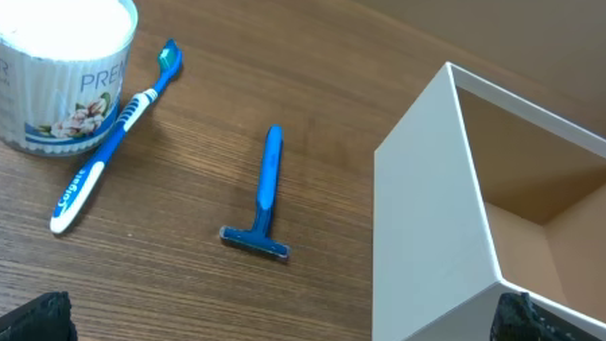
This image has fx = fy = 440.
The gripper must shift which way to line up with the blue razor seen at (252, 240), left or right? left
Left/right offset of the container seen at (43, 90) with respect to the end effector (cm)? left by 12.1 cm
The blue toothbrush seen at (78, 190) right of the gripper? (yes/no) no
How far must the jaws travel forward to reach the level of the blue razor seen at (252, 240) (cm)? about 14.7 cm
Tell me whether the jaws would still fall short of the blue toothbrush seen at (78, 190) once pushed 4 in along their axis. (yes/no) yes
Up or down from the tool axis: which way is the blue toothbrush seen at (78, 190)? down
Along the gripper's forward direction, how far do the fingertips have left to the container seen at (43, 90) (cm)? about 14.2 cm
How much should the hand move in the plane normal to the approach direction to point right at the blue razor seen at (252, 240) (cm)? left by 1.9 cm; down by 8.8 cm
